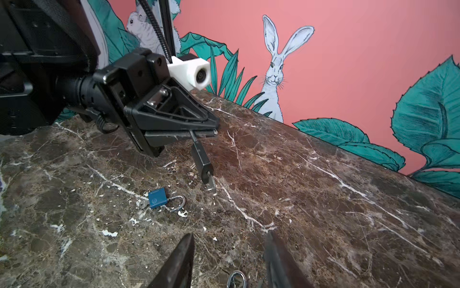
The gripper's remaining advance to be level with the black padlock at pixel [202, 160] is 6.2 centimeters.
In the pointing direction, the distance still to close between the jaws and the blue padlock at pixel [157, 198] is 20.8 centimeters.
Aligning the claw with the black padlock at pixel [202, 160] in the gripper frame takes 2.1 centimeters to the left and 1.5 centimeters up.
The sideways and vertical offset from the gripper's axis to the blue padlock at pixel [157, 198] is 15.1 centimeters to the left and 15.9 centimeters down.
